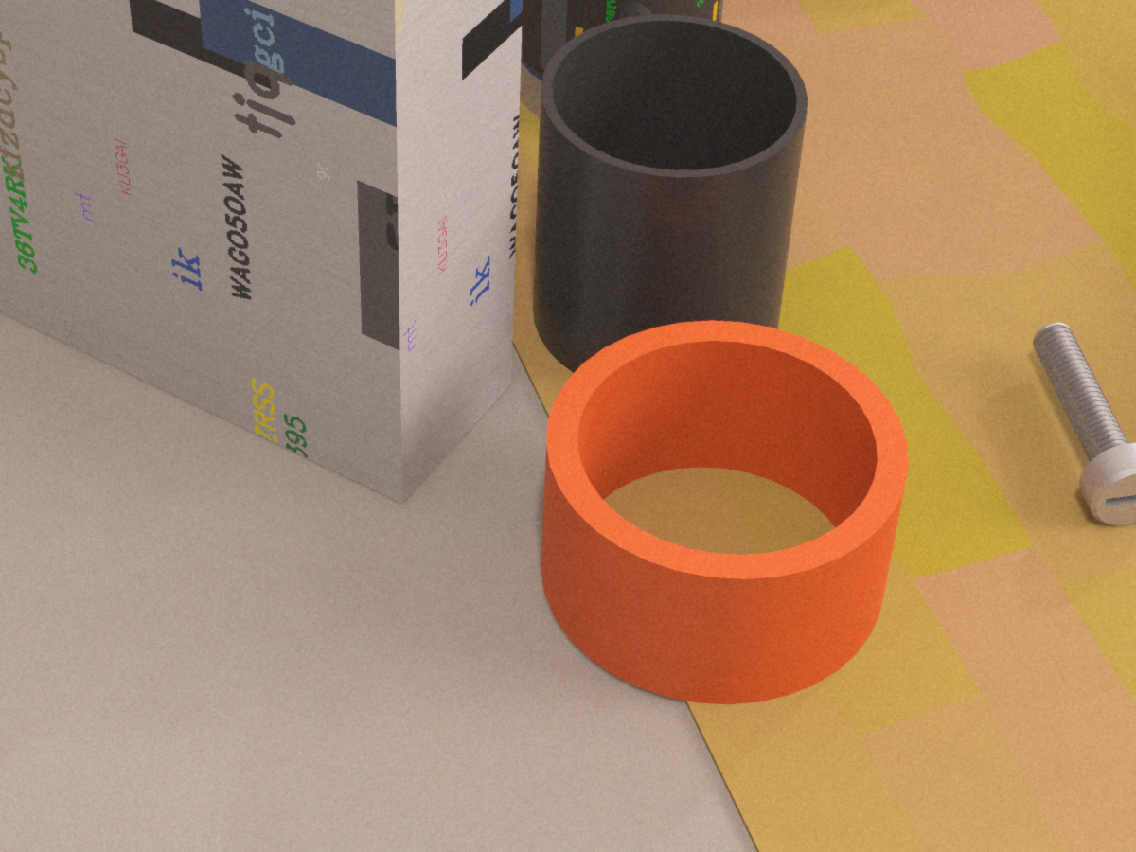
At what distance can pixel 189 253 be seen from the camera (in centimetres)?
64.5

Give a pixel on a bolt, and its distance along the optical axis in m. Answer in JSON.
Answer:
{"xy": [1091, 427], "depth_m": 0.671}

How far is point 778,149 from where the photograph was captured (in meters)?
0.647

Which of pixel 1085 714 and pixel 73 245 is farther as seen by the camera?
pixel 73 245

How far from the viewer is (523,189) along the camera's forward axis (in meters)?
0.758

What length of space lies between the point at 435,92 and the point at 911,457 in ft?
0.605

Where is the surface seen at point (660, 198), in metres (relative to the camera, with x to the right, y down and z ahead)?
(0.024, -0.060, 0.643)

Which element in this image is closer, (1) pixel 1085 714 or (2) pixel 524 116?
(1) pixel 1085 714

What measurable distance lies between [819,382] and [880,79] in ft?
0.658

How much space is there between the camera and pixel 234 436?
0.679 metres

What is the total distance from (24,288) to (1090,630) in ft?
1.028

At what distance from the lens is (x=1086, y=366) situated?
688 millimetres

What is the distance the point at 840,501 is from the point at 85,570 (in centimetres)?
20.2

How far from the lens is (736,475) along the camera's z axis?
2.211 ft

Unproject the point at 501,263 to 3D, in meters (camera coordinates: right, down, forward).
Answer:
(-0.018, -0.044, 0.657)

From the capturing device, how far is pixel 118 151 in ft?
2.081

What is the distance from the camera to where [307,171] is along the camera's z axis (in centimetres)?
59.9

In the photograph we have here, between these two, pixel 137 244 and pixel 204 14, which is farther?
pixel 137 244
